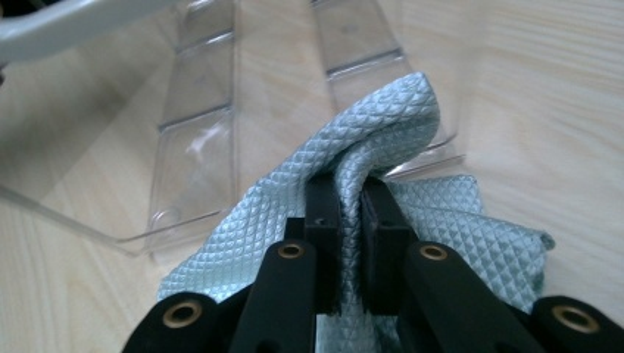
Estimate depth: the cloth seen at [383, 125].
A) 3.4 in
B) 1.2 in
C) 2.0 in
A

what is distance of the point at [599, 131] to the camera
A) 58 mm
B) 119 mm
B

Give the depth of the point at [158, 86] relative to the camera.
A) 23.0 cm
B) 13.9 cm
A

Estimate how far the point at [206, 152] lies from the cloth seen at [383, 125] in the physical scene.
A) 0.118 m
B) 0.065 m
A

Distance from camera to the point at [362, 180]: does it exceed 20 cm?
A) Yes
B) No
B

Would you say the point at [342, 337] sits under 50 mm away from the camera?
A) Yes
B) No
B

